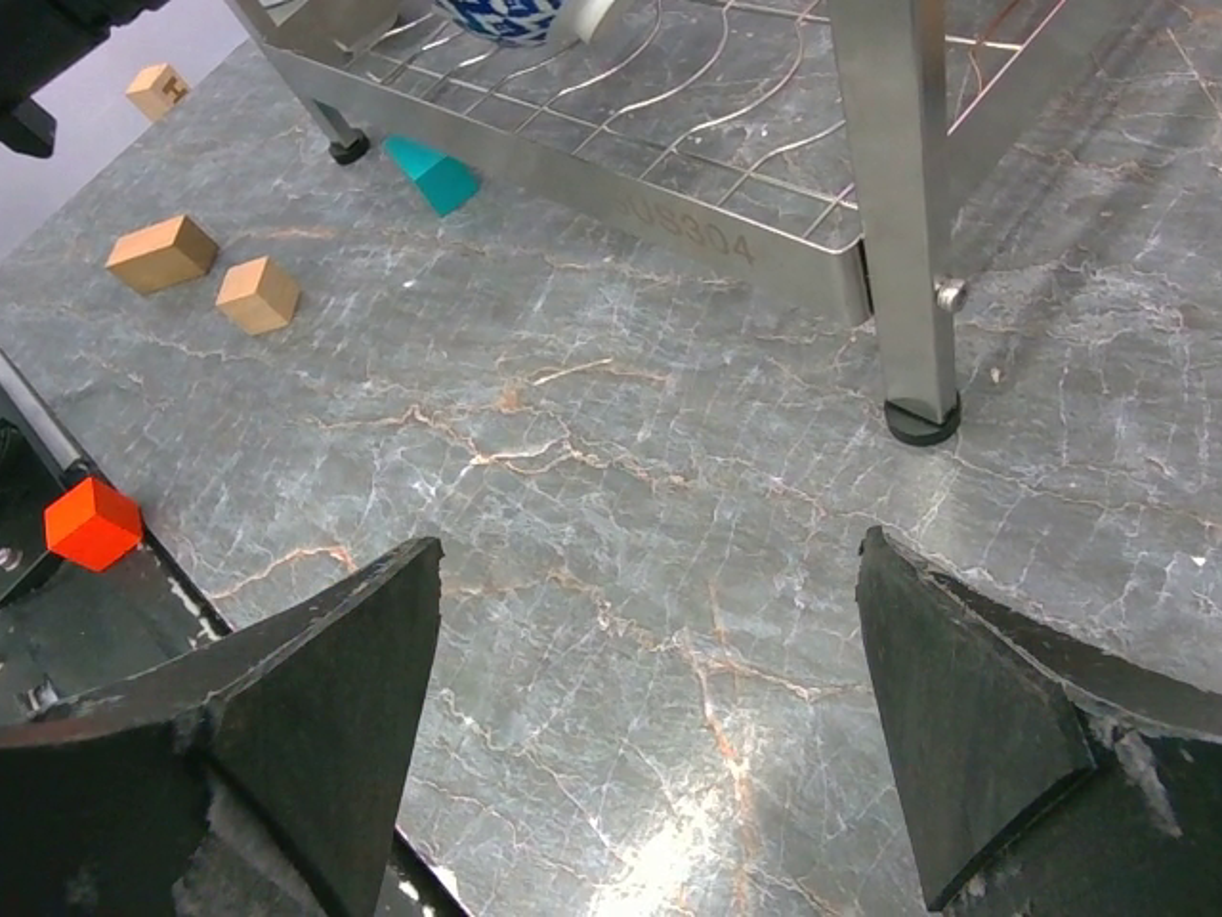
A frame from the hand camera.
Prompt: Compute the real length of the wooden cube located at x=163, y=256.
Response: approx. 2.2 inches

Prompt: Is the wooden cube located at x=163, y=256's width under 2.5 inches? Answer yes or no.
Response: yes

